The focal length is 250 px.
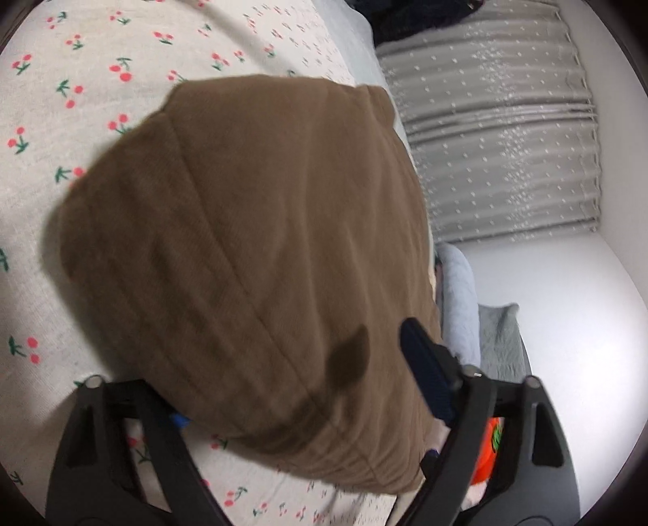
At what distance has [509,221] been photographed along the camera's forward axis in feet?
6.199

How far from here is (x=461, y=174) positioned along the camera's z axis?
1.863 m

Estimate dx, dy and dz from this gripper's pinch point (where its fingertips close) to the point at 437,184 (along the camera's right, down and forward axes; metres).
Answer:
(1.125, -0.711, 1.897)

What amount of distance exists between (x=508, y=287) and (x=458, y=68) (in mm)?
1913

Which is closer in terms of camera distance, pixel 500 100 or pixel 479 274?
pixel 500 100

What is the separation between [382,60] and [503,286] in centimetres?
220.4

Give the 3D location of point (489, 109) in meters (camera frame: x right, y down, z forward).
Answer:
(1.453, -1.232, 1.405)

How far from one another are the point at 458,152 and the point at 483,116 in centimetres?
42.4

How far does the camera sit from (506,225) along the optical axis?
193.0 cm

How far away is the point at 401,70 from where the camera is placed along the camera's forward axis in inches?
60.35

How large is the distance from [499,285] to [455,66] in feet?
6.285

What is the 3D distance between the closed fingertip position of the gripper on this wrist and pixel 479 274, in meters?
2.403

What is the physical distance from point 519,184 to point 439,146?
2.880ft

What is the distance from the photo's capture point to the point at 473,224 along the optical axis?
6.845 ft

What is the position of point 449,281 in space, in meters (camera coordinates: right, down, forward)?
(0.652, 0.112, 1.081)

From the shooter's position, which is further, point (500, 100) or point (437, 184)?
point (437, 184)

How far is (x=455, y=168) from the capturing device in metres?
1.858

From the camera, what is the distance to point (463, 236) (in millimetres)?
2197

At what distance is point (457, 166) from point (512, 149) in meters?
0.594

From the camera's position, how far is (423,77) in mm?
1495

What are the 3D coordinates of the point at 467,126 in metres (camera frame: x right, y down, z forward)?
(1.281, -1.109, 1.590)

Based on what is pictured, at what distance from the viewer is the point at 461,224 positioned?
2.140 m
